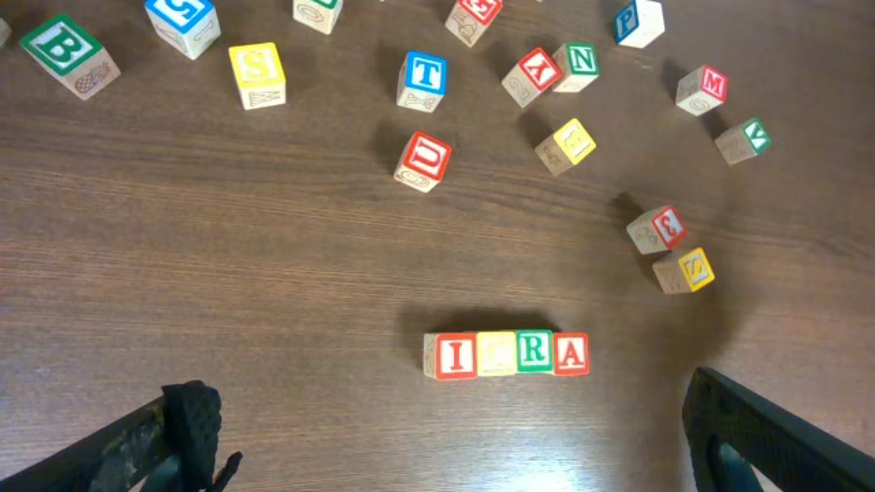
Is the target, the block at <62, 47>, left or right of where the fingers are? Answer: Left
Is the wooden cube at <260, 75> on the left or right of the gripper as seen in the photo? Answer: Left
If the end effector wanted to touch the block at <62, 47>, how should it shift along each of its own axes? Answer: Left 222 mm, up 64 mm, forward 214 mm
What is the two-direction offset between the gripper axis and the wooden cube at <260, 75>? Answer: Left 118 mm, up 45 mm
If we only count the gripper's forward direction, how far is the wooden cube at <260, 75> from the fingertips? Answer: 243 mm
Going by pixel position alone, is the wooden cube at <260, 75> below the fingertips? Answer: No
